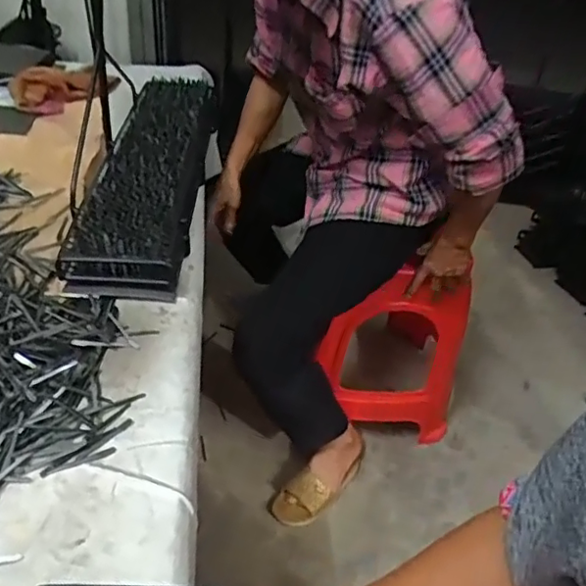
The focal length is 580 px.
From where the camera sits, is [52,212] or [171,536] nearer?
[171,536]

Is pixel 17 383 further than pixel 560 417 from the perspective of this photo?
No

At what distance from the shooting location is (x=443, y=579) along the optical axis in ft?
1.213

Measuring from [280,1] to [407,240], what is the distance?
0.483 metres

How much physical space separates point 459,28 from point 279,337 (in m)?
1.033

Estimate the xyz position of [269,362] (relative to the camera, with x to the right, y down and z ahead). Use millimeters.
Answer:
(-66, 199, 1681)

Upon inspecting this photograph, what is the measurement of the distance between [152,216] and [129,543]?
0.430 meters

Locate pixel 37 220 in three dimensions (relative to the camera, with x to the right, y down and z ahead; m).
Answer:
(-0.390, -0.110, 0.890)

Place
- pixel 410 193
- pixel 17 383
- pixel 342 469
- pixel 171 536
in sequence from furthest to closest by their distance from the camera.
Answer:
pixel 342 469
pixel 410 193
pixel 17 383
pixel 171 536

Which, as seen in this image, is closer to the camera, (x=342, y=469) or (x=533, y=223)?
(x=342, y=469)

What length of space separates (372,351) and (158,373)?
44.35 inches

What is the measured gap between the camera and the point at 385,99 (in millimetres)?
847

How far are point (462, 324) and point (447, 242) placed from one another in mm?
248

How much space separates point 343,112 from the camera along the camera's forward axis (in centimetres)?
91.1

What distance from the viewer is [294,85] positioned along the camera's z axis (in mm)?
1053

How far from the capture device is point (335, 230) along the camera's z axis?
1.096 metres

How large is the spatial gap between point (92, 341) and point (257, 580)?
2.043 ft

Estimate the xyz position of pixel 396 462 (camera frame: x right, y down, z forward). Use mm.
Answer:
(248, 405, 1394)

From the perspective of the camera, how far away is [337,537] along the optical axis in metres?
1.195

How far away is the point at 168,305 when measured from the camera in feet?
2.528

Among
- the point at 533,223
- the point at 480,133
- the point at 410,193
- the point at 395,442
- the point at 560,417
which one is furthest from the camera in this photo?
the point at 533,223

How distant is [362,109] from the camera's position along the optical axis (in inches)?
35.10

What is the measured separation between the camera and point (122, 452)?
0.587m
